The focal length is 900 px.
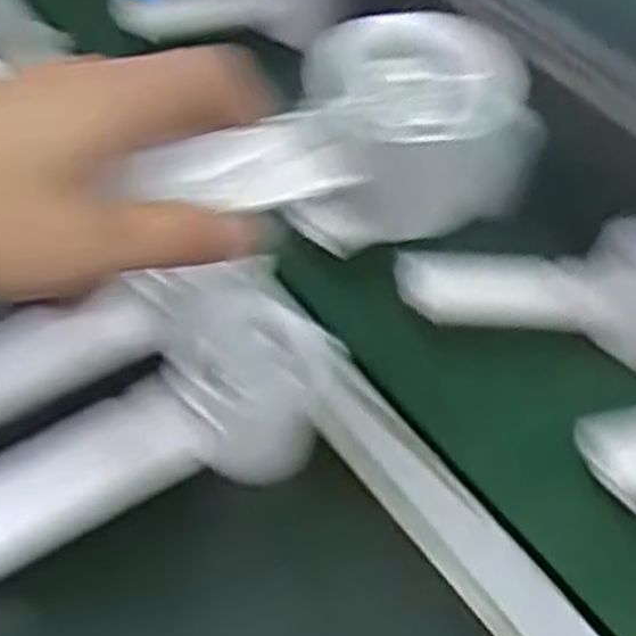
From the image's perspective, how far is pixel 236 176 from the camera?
0.28m

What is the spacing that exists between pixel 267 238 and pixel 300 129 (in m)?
0.04

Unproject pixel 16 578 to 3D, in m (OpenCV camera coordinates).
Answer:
(-0.159, 0.137, 0.479)

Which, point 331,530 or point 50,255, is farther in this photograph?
point 331,530

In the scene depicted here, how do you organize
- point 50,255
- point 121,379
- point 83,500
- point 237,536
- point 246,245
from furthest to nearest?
point 237,536, point 121,379, point 83,500, point 246,245, point 50,255

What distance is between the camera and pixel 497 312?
1.566ft

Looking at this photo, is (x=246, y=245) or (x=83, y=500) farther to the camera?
(x=83, y=500)

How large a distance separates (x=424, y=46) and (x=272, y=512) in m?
0.27

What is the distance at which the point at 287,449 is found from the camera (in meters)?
0.40

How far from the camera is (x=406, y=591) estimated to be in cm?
51.6

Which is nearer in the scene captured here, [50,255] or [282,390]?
[50,255]

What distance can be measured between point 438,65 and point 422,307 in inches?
7.57

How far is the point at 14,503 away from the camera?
1.118 ft

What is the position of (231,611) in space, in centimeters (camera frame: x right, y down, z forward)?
(-4.9, 16.5, 51.2)

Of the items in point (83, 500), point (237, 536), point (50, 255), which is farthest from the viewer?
point (237, 536)

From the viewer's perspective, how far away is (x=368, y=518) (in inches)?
19.03

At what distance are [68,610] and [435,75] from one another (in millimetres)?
356

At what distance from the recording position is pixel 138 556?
48.7 centimetres

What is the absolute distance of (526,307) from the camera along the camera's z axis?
0.47 meters

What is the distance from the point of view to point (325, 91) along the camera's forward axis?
302mm

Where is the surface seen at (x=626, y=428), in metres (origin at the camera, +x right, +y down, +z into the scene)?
(0.141, 0.050, 0.415)

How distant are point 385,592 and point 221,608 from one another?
9.2 centimetres

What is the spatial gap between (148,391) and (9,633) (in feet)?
0.68
